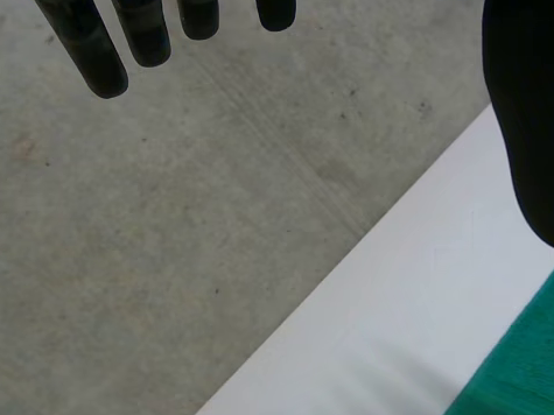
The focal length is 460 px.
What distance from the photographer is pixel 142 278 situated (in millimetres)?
618

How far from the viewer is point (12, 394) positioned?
0.585 metres

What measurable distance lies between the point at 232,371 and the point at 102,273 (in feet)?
0.735

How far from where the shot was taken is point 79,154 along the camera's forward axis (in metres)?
0.596

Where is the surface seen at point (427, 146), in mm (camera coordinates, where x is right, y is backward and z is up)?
(236, -710, 96)

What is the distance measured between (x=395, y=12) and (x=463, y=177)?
0.293m

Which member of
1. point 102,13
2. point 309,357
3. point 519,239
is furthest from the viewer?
point 102,13

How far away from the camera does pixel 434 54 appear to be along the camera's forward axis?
2.331 feet

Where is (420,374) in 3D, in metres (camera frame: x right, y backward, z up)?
(0.111, -0.354, -0.130)

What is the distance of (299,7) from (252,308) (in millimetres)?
439

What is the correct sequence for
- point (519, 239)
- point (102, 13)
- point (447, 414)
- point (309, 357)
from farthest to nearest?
point (102, 13)
point (309, 357)
point (519, 239)
point (447, 414)

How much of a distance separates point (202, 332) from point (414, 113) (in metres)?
0.454

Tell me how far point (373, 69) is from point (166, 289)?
0.442 metres

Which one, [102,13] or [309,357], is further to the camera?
[102,13]

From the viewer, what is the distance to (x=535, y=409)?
266 millimetres

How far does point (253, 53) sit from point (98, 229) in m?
0.321

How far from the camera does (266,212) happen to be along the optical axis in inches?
25.76

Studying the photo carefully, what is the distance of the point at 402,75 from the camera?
69.8 cm

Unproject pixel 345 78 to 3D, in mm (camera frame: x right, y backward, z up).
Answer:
(103, -677, 192)

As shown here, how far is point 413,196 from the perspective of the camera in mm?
662

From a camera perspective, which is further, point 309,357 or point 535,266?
point 309,357

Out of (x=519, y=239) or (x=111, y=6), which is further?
(x=111, y=6)

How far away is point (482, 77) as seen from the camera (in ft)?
2.401
